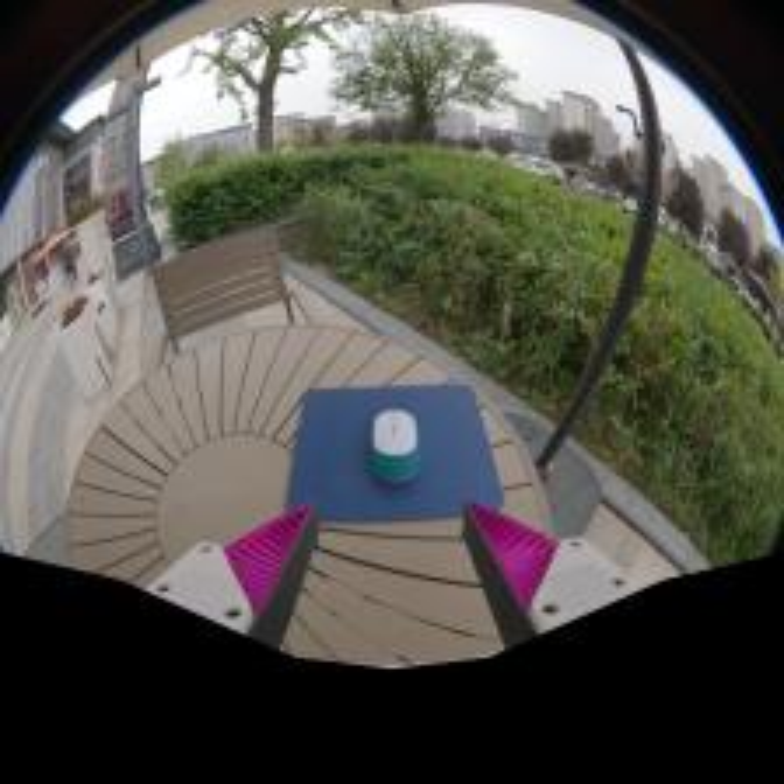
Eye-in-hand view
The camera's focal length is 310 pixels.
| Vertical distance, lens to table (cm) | 33.0 |
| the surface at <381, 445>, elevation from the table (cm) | 3.7 |
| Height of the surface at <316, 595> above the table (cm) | 0.0 |
